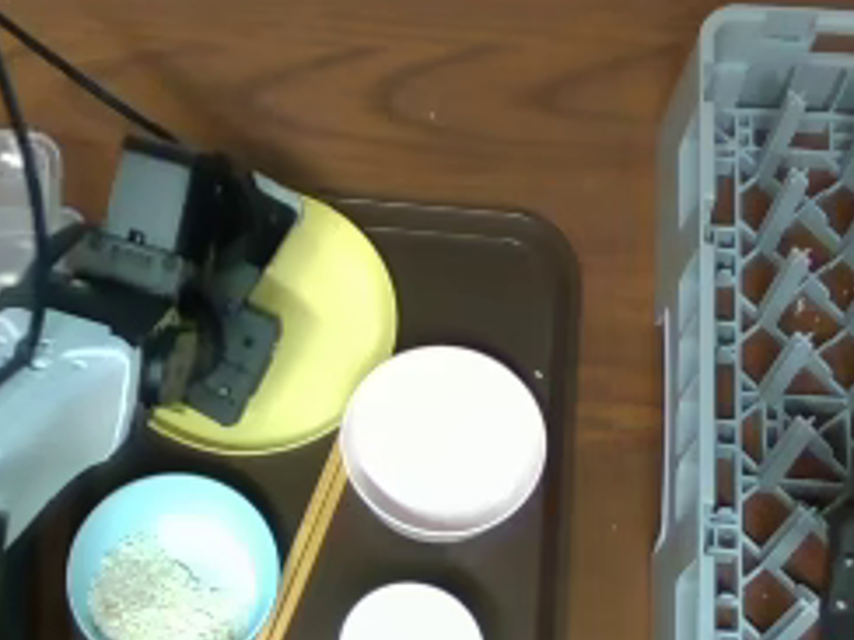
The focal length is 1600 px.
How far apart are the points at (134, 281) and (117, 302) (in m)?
0.046
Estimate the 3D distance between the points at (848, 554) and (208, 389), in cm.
35.3
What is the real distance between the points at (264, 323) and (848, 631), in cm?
34.2
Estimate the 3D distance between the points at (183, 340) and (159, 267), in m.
0.046
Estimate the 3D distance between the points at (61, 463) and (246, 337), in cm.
24.8
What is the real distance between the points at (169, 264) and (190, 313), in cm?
6.1
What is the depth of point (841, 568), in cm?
68.4
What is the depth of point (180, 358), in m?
0.724
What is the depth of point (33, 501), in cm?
62.0
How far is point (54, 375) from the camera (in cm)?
63.5
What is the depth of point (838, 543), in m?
0.679
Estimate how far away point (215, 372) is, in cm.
87.4
